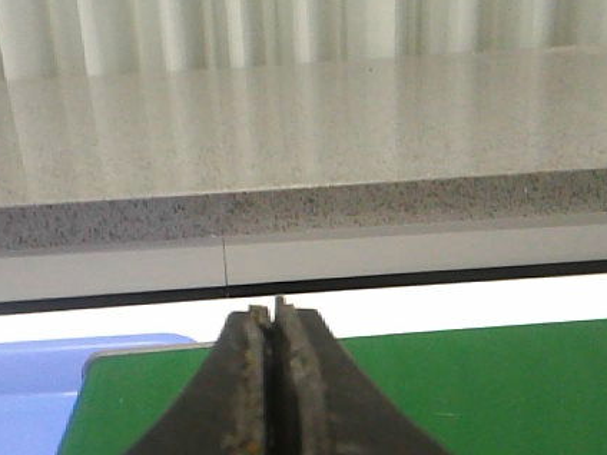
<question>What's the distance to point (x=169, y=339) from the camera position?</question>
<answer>47.1 cm</answer>
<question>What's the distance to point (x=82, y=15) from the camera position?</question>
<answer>103.1 cm</answer>
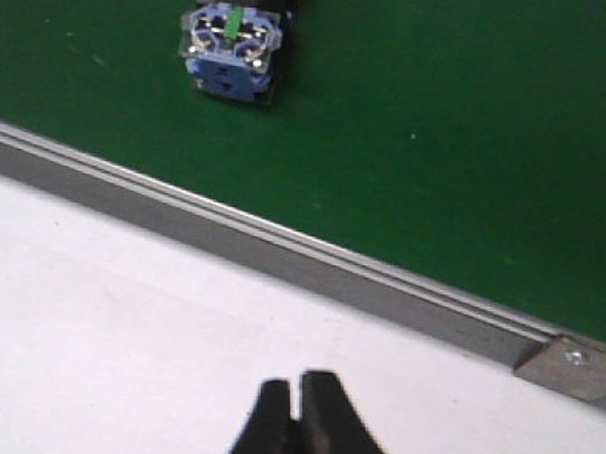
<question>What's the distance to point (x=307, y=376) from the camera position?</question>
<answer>11.3 cm</answer>
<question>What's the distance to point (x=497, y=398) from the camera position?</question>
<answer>32.0 cm</answer>
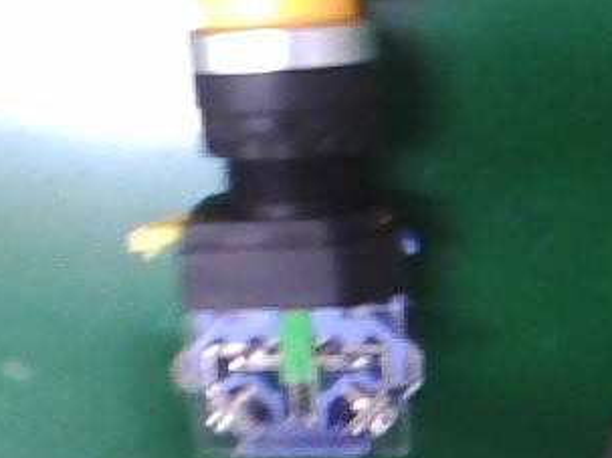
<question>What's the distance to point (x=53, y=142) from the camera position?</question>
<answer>16.7 cm</answer>
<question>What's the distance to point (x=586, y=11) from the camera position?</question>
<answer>15.7 cm</answer>
